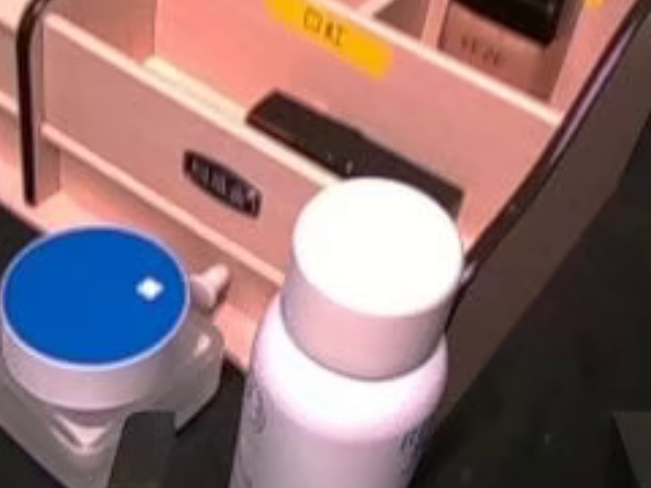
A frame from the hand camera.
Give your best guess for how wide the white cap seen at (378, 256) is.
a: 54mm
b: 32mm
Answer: b
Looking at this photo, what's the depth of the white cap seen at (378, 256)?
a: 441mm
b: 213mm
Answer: b
